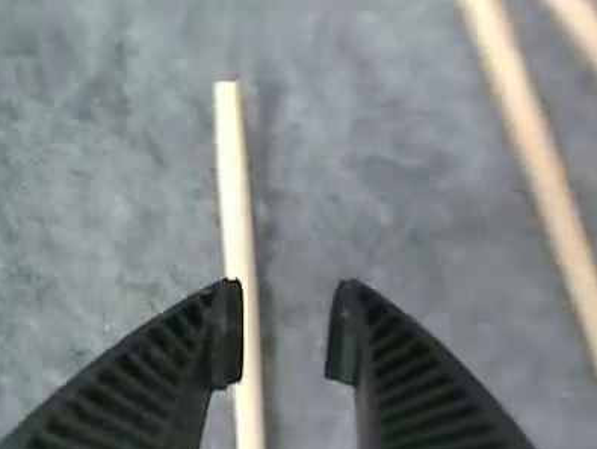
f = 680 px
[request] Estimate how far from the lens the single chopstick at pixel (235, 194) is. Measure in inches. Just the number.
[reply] 5.5
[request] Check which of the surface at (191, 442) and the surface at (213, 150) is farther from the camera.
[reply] surface at (213, 150)
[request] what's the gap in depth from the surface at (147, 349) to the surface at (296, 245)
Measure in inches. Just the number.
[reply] 1.4
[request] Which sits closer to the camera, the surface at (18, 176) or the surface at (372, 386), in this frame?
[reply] surface at (372, 386)
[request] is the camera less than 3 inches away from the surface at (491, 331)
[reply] Nope.
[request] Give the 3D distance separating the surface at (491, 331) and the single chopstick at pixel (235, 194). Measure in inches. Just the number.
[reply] 2.5
